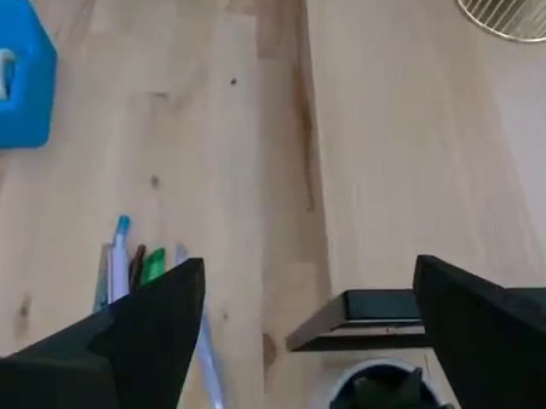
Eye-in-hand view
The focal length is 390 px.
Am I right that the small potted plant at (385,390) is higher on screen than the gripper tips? No.
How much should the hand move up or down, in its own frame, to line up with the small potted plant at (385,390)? Shift 0.120 m down.
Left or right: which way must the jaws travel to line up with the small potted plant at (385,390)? Looks like right.
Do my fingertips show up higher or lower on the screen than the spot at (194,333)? The fingertips are higher in the photo.
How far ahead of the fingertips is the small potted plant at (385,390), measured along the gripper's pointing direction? 0.074 m in the pointing direction.
